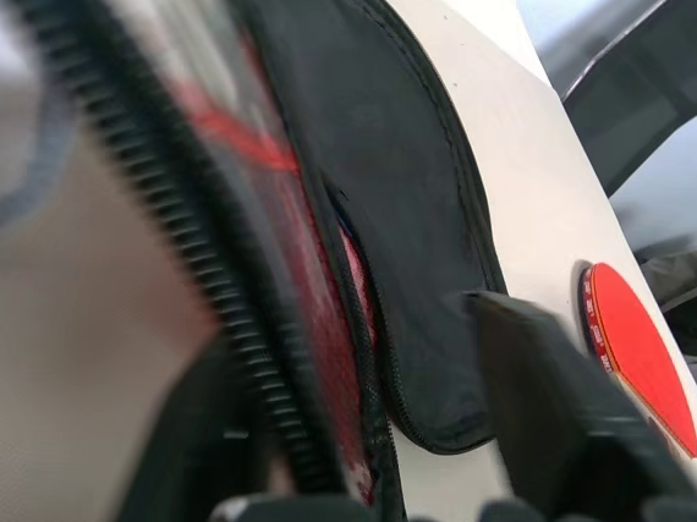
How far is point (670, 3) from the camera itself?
2.633 ft

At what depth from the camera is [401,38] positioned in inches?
11.96

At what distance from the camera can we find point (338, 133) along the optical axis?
0.742ft

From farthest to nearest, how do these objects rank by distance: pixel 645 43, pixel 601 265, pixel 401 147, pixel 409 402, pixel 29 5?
pixel 645 43 → pixel 601 265 → pixel 401 147 → pixel 409 402 → pixel 29 5

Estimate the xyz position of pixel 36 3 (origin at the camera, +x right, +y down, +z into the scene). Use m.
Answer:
(-0.046, -0.038, 0.070)

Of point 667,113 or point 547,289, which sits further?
point 667,113

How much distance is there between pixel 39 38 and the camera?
2.84 inches

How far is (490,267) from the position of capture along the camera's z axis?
291 millimetres

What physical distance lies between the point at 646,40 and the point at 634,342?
2.236 feet

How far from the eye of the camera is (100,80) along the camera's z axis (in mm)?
75

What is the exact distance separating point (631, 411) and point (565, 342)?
0.015 metres

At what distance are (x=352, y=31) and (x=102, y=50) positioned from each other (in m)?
0.226

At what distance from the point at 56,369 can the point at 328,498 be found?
0.274 ft

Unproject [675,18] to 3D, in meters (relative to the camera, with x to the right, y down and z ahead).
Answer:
(0.551, -0.409, 0.815)

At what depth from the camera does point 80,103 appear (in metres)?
0.076

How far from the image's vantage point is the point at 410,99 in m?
0.293

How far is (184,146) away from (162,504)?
5.6 cm

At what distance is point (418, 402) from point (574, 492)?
4.61 inches

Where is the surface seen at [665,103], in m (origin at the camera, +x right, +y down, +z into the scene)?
(0.578, -0.288, 0.881)

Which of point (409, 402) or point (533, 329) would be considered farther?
point (409, 402)

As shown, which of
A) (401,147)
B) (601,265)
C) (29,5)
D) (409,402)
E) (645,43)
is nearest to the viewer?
(29,5)

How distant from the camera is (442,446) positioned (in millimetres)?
196
